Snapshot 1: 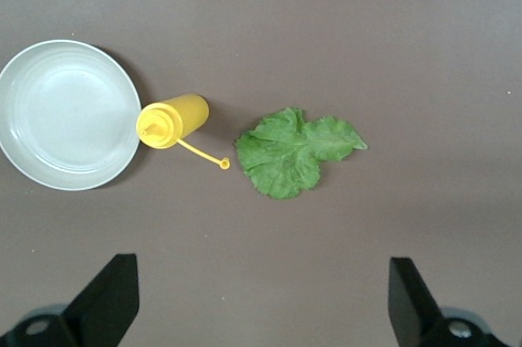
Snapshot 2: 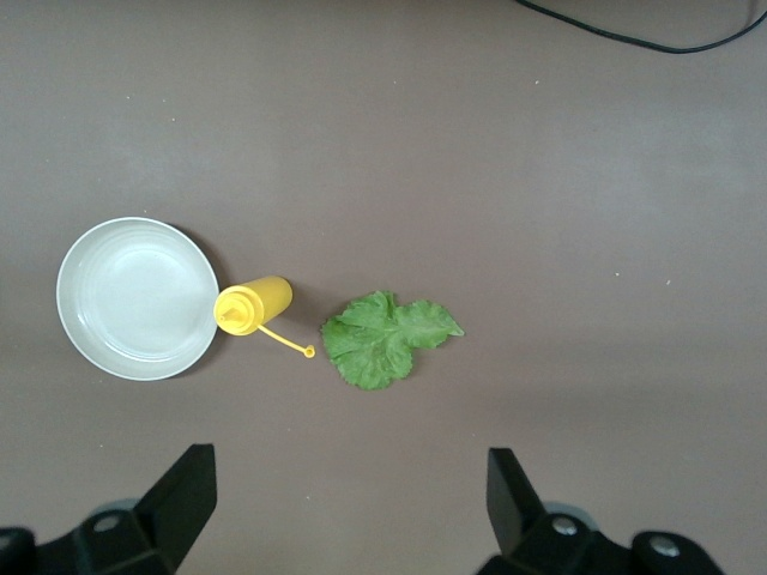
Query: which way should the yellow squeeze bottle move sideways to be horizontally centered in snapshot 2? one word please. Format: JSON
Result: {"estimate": "right"}
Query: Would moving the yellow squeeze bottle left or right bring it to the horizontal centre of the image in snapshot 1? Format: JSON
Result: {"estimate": "right"}
